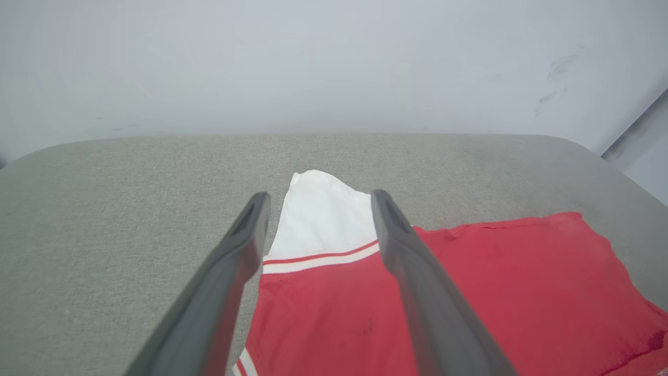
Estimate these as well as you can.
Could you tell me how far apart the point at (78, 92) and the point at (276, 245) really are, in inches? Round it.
22
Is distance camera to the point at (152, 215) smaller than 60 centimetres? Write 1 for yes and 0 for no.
1
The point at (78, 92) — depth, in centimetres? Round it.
48
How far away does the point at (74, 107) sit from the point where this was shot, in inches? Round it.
20
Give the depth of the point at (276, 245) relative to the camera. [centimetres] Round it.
26
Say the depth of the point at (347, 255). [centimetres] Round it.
27
